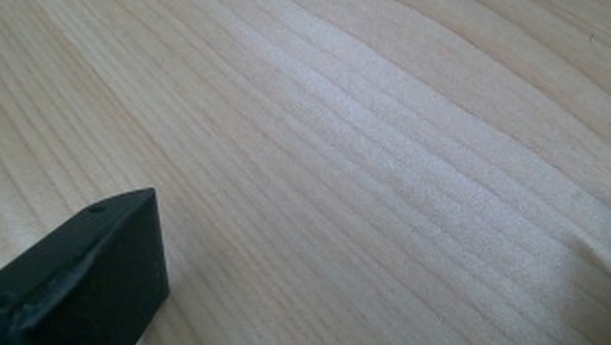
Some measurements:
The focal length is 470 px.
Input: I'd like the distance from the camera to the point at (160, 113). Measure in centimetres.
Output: 11.5 centimetres
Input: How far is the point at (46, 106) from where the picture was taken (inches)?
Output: 4.7 inches
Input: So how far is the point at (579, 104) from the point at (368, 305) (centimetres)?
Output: 6.8 centimetres
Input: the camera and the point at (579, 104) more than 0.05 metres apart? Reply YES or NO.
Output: YES
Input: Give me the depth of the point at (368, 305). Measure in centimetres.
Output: 9.0 centimetres
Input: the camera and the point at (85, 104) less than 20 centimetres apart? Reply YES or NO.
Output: YES
